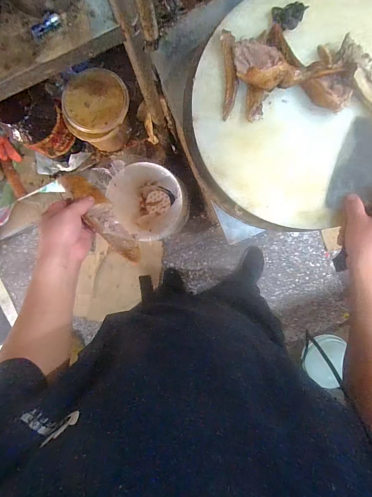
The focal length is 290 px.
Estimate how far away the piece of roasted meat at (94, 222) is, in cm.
54.1
